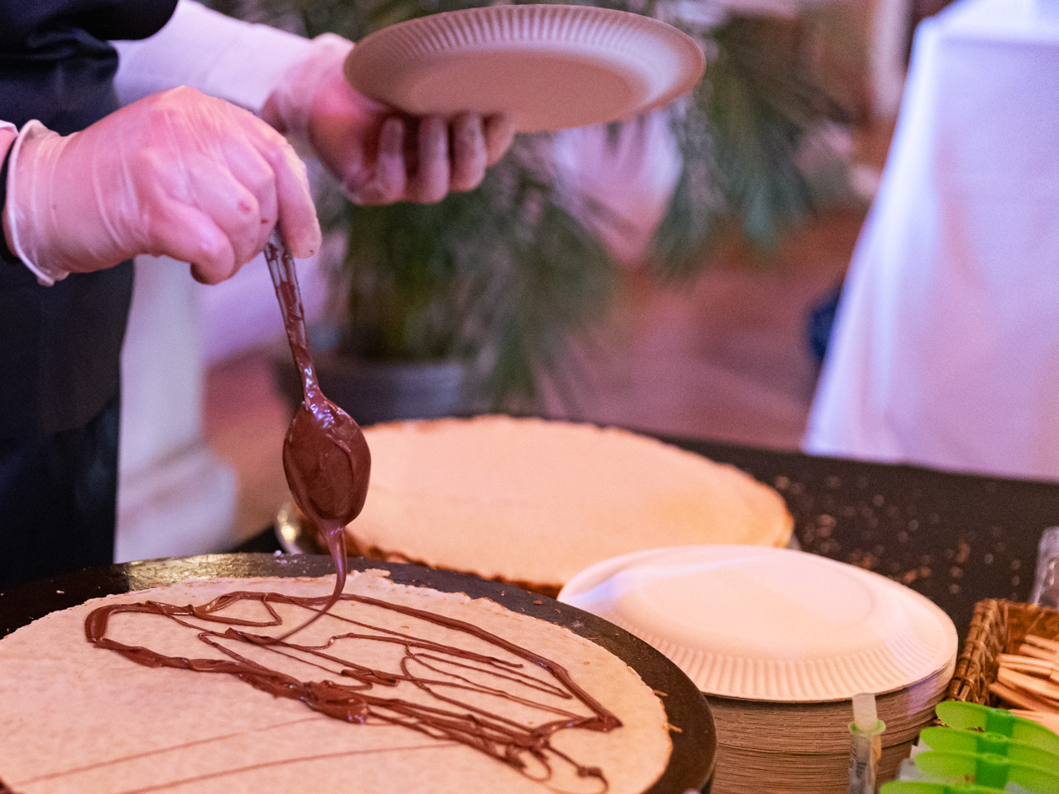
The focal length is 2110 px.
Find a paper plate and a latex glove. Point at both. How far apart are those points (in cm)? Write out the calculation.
Paper plate: at (771, 621), depth ≈ 118.9 cm
Latex glove: at (156, 189), depth ≈ 112.5 cm
Gap across the image ≈ 41.6 cm
Depth gap = 118.9 - 112.5 = 6.4 cm
Distance = sqrt(gap across the image^2 + depth gap^2) = sqrt(41.6^2 + 6.4^2) = 42.1 cm
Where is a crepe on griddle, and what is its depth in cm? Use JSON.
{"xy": [284, 746], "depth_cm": 105.7}
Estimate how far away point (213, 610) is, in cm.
122.8
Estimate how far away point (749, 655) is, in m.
1.163
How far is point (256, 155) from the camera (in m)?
1.135
